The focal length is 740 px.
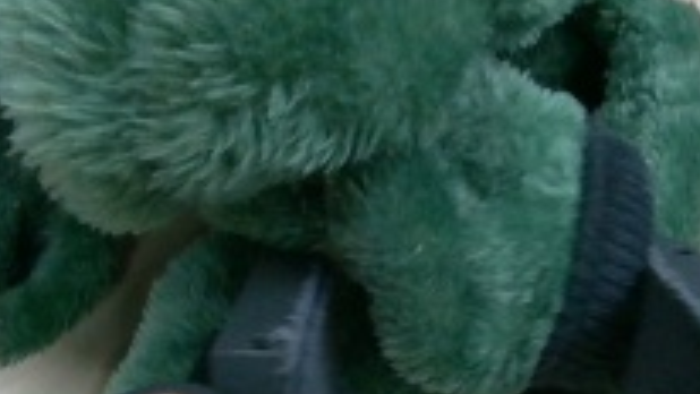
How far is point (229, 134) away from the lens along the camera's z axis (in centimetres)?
7.3

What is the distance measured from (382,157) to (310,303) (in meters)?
0.018

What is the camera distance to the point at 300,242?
0.299 ft

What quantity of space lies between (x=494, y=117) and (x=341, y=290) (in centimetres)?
2.9

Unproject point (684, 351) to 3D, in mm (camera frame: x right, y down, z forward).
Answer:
(36, 17, 76)

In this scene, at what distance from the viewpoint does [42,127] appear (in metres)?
0.074

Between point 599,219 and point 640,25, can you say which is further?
point 640,25

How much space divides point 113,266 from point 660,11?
0.316ft

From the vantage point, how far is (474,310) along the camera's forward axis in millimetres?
83

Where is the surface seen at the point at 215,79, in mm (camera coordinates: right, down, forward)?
(-13, -12, 77)

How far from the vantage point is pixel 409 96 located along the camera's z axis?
79mm

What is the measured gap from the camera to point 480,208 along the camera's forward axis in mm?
84

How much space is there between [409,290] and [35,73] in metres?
0.044

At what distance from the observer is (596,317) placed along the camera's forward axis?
86 mm

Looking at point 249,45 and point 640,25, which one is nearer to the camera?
point 249,45

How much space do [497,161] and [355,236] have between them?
0.018 m

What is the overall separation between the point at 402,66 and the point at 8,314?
75 mm

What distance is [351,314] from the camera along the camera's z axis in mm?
94

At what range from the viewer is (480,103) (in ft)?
0.272

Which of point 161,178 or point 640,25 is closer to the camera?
point 161,178

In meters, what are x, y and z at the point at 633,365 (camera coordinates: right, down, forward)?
(0.035, 0.021, 0.087)
